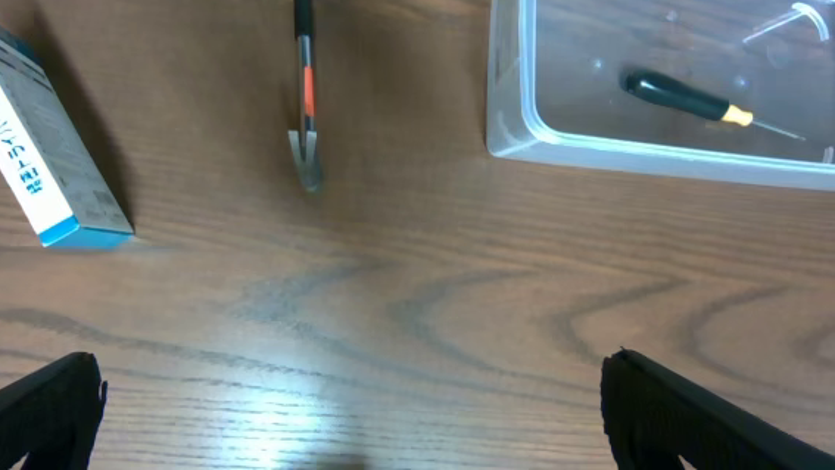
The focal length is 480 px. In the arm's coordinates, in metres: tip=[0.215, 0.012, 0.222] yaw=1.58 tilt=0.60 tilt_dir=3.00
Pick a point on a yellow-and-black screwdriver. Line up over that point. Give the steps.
Yellow-and-black screwdriver: pixel (660, 89)
Spot straight below the gripper: (329, 301)
Gap right in the picture ≈ 0.241 m
Gap up in the picture ≈ 0.158 m
Picture right, in the arm's axes = (cos(yaw), sin(yaw)) = (cos(1.58), sin(1.58)) = (-0.009, 1.000)
Picture up, in the arm's axes = (-sin(yaw), cos(yaw)) = (-1.000, -0.009)
Move = gap right × picture right + gap up × picture up = 0.241 × (-0.009, 1.000) + 0.158 × (-1.000, -0.009) = (-0.160, 0.240) m
Goal = tip + move = (0.215, 0.012) + (-0.160, 0.240) = (0.055, 0.252) m
Distance to move = √((-0.160)² + 0.240²) = 0.288 m
Lined up to begin with (within 0.02 m)? 0.288 ≥ 0.02, so no
